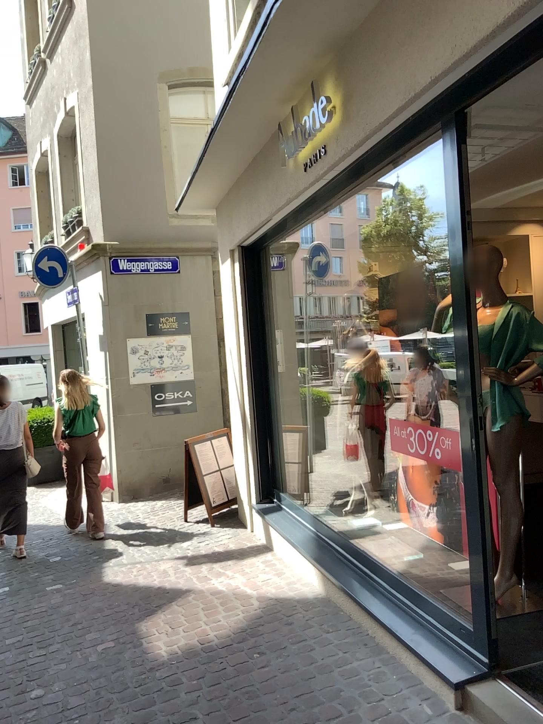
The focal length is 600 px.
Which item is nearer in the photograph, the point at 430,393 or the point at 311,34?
the point at 311,34

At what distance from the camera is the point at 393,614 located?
2.91m

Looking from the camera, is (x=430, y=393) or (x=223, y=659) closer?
(x=223, y=659)

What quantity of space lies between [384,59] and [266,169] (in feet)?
5.95

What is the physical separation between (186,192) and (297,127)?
169 cm

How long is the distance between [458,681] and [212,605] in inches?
68.4

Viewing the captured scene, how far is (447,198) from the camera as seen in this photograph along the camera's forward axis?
7.81 ft

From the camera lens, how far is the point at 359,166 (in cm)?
296

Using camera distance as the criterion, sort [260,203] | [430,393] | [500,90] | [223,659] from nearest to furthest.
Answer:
[500,90] → [223,659] → [430,393] → [260,203]

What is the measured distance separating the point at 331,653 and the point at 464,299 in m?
1.77

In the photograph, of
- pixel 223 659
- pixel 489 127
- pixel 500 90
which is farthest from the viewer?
pixel 223 659

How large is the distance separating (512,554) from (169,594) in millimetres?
2171

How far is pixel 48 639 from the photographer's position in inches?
137

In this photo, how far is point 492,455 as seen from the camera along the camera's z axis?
9.60ft

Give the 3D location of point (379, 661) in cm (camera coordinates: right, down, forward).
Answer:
(48, 138, 275)

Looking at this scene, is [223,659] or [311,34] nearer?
[311,34]

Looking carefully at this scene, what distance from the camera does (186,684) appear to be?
278 cm

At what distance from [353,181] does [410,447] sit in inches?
54.7

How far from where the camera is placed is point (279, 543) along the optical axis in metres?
4.58

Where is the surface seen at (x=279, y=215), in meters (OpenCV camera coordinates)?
(0.05, -0.93, 3.89)

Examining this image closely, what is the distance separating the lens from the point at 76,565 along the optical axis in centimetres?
485

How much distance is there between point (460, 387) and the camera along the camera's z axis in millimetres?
2373

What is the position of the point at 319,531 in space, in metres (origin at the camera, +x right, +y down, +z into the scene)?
(0.32, 1.18, 4.14)
